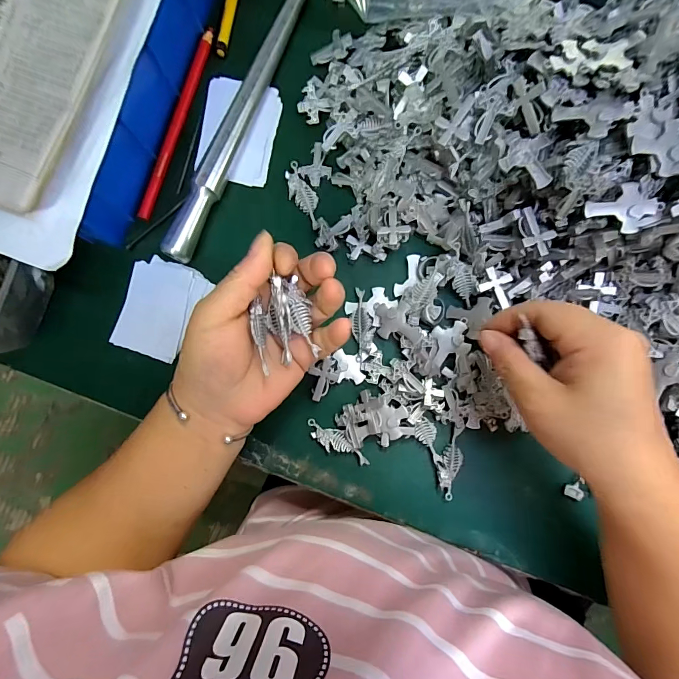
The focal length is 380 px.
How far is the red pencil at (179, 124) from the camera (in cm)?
31.1
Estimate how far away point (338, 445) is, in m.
0.298
